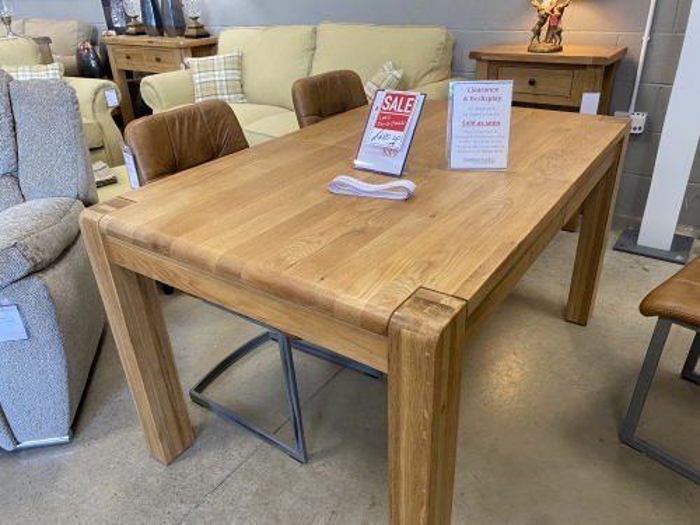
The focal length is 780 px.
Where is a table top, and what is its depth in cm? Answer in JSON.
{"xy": [366, 235], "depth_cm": 155.4}
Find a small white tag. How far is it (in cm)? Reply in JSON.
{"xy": [130, 167], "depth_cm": 203.6}
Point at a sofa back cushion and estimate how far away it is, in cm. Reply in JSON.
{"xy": [382, 49], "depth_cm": 347.7}
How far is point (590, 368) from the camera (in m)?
2.308
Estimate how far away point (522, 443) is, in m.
2.054
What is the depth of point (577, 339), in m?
2.445
